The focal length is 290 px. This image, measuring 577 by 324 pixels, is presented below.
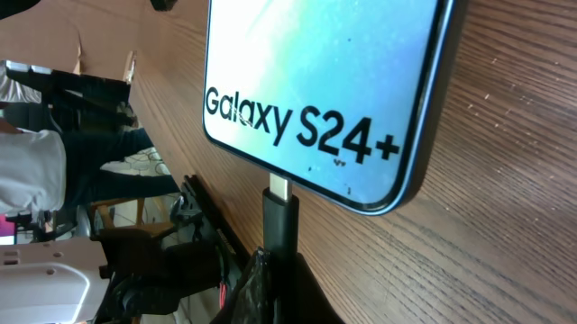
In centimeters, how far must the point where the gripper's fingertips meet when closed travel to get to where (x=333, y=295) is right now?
21.7

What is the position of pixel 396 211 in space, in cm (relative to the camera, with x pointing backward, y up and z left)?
(-23.7, -4.1, -9.0)

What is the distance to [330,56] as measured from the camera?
6.5cm

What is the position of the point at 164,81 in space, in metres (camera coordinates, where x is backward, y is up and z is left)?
(-0.580, 0.158, 0.241)

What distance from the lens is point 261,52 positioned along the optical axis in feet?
0.256

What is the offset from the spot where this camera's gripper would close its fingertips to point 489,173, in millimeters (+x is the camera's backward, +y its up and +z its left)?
(-95, 27, -134)

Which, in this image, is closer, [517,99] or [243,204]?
[517,99]

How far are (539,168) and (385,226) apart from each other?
11.0 cm

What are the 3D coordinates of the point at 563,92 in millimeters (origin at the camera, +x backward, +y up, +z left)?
(-165, 39, -157)

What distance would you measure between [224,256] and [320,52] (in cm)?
34.2

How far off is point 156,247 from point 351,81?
0.318 m

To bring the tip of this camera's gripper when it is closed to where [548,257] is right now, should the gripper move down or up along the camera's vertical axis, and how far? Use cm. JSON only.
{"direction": "down", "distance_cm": 2.2}

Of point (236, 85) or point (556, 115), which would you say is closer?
point (236, 85)

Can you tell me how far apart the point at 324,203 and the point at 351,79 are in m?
0.238

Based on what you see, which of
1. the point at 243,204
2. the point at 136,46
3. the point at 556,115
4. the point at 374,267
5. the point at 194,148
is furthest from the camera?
the point at 136,46

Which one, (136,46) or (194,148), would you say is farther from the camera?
(136,46)

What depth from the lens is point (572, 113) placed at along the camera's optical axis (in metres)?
0.162

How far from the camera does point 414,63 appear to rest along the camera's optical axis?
0.177 ft

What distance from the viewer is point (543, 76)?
0.171 m

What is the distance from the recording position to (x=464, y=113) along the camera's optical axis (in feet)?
0.656

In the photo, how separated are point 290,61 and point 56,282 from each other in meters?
0.279

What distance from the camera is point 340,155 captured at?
0.215 feet

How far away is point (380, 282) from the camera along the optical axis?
24.8 cm

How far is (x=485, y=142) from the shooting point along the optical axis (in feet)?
0.628

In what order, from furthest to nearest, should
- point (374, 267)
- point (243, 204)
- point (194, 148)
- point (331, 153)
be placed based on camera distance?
point (194, 148) → point (243, 204) → point (374, 267) → point (331, 153)

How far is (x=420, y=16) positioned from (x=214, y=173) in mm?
416

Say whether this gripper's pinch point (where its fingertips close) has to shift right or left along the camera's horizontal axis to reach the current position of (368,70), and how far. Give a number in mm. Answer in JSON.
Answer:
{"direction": "right", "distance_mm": 17}
